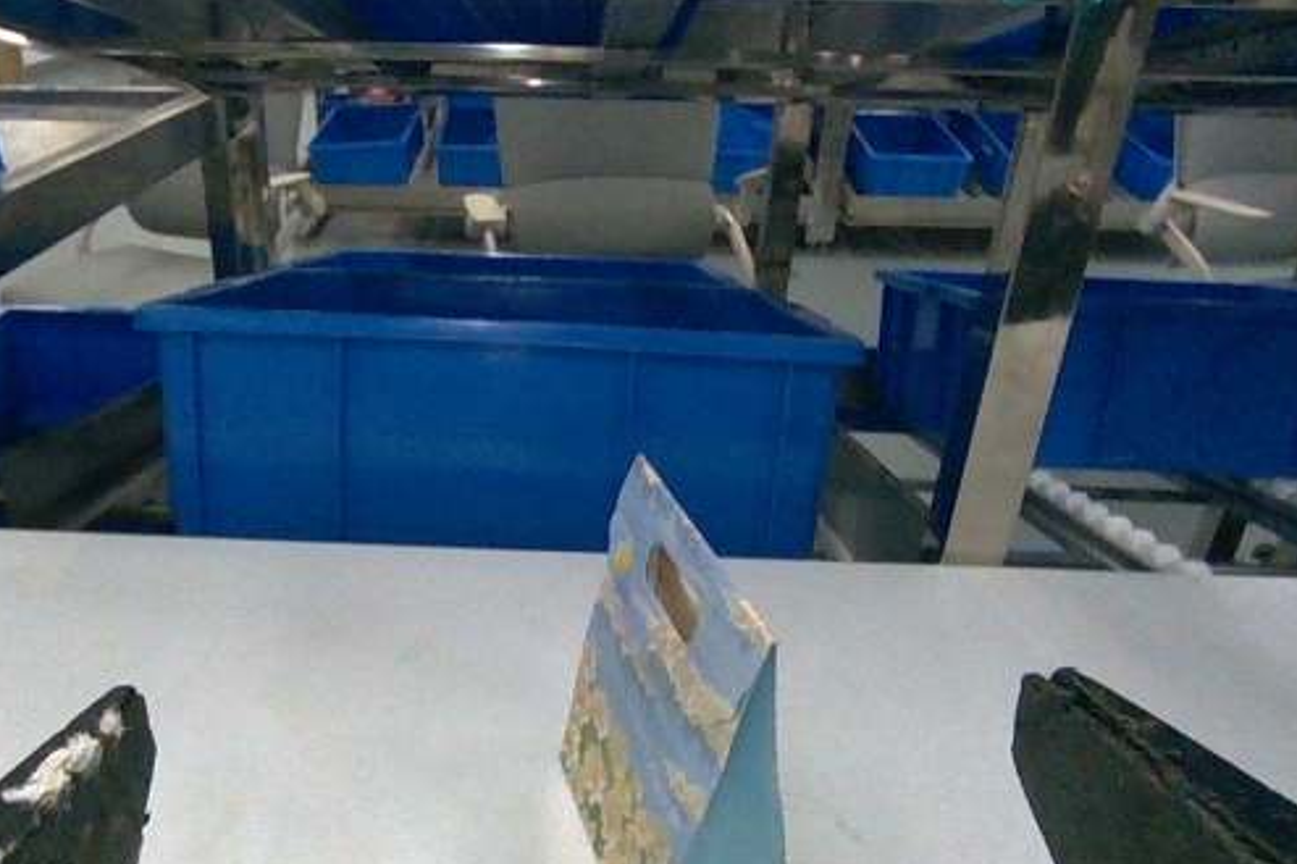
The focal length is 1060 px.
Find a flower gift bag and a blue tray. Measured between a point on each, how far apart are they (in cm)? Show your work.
Flower gift bag: at (668, 752), depth ~ 37.1 cm
Blue tray: at (387, 405), depth ~ 69.7 cm
Difference in the image plane ~ 19.7 cm
Depth difference = 69.7 - 37.1 = 32.6 cm
Distance = sqrt(difference in the image plane**2 + depth difference**2) = sqrt(19.7**2 + 32.6**2) = 38.1 cm
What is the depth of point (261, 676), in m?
0.542
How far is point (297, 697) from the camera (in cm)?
52.6
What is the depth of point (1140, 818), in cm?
8.4
